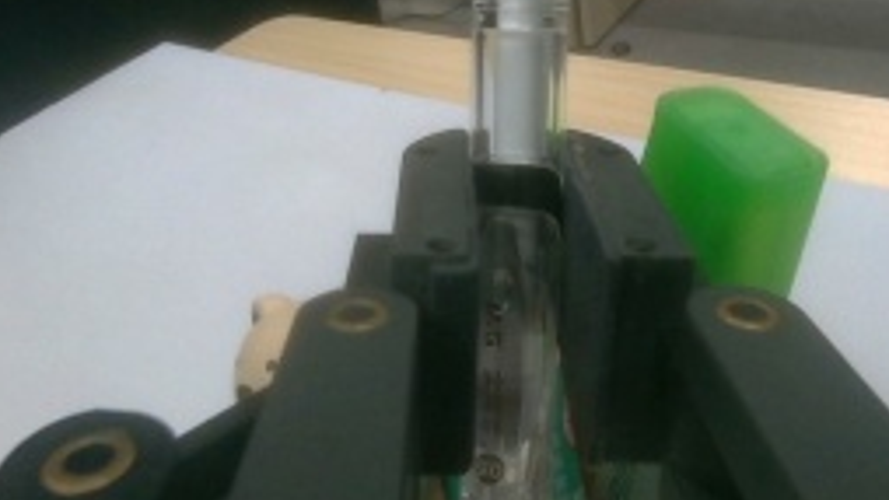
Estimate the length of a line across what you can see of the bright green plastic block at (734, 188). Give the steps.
Physical span ≈ 2.2 cm
Opposite edges: (642, 162), (814, 211)
Span in the image = √((814 - 642)² + (211 - 162)²) = 179 px
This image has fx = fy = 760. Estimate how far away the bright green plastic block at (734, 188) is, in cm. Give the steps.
Distance = focal length × physical span / span in the image = 760 × 2.2 / 179 = 9.3 cm
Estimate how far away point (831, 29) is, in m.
1.67
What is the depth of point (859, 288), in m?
0.24
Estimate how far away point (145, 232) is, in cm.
32.8
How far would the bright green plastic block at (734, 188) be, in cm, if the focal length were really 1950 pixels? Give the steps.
Distance = focal length × physical span / span in the image = 1950 × 2.2 / 179 = 24.0 cm
